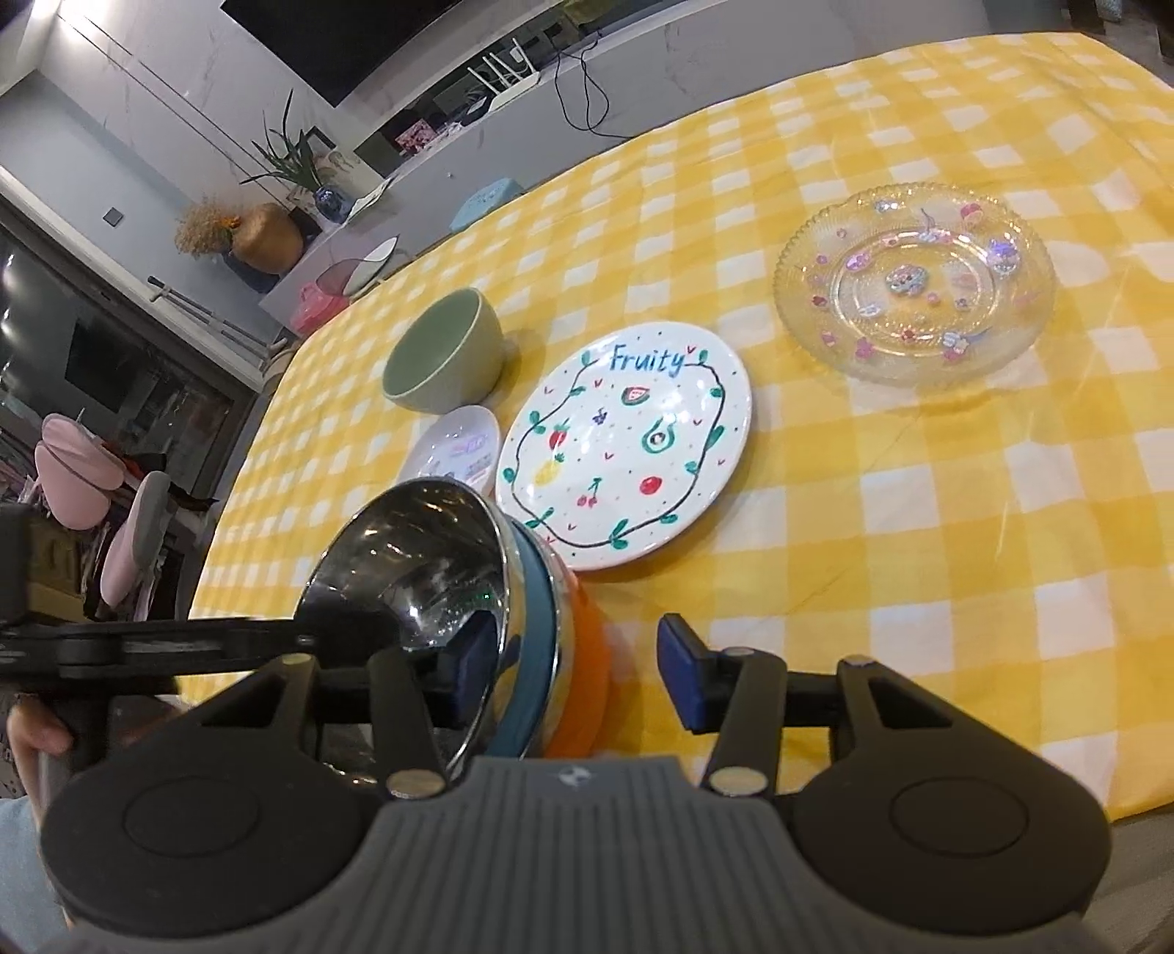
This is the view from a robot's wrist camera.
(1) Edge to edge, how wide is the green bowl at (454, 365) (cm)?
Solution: 8.6 cm
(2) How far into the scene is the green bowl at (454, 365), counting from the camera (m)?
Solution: 0.329 m
